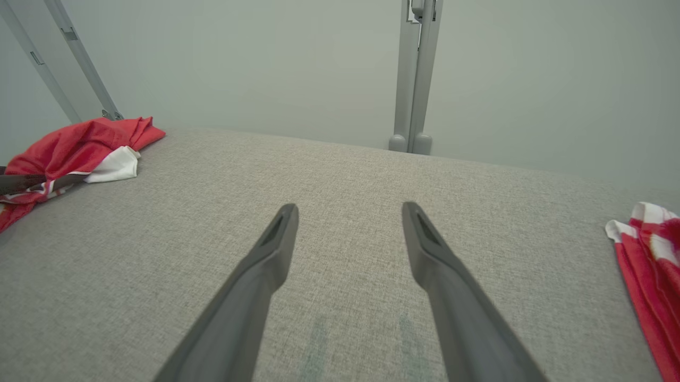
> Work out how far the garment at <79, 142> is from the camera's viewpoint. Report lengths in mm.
270 millimetres.
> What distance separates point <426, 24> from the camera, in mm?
Close to 471 millimetres.
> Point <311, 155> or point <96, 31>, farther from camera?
Point <96, 31>.
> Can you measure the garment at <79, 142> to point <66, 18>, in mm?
It comes to 790 millimetres.
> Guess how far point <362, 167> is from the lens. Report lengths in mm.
283 millimetres or so.
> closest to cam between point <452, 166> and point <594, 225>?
Point <594, 225> is closest.
